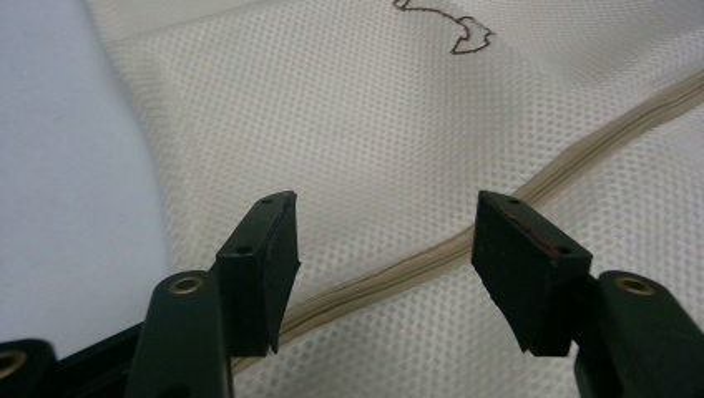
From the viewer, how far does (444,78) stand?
0.207 meters

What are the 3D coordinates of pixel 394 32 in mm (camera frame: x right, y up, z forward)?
(28, 106, 228)

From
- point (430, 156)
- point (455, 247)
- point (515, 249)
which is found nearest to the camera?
point (515, 249)

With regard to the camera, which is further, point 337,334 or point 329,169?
point 329,169

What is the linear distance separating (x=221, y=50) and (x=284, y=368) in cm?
18.4

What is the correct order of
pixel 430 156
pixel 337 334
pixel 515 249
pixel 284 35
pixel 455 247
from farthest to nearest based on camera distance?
pixel 284 35 > pixel 430 156 > pixel 455 247 > pixel 337 334 > pixel 515 249

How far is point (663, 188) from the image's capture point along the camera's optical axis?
150 millimetres

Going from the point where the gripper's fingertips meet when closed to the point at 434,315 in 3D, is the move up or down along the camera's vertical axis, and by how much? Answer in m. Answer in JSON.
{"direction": "down", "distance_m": 0.035}

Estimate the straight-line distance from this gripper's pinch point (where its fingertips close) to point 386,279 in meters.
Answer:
0.034

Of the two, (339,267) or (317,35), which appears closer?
(339,267)

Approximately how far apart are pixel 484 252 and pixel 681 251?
9.2 cm

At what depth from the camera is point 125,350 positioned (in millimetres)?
64

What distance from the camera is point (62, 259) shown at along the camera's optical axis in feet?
0.482

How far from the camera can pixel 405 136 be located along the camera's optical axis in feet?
0.625

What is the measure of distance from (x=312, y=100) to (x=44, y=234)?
140mm

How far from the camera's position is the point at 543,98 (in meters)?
0.179

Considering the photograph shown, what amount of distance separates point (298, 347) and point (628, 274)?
9.3cm

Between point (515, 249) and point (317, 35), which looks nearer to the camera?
point (515, 249)

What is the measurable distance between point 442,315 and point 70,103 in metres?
0.213

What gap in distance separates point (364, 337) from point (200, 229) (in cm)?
8.5

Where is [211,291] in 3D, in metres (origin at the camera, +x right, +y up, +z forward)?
(-0.025, -0.017, 0.064)

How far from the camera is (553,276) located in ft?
0.221

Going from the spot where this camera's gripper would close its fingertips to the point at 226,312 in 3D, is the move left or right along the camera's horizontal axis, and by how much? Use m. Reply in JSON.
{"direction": "left", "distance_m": 0.034}

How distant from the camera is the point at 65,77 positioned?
0.199 meters

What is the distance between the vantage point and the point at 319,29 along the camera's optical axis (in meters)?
0.225

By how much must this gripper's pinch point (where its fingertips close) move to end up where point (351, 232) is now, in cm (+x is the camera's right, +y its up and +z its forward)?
(-1.0, -0.8, 4.4)

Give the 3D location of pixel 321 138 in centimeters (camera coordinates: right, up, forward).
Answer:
(-1.5, 3.2, 19.0)
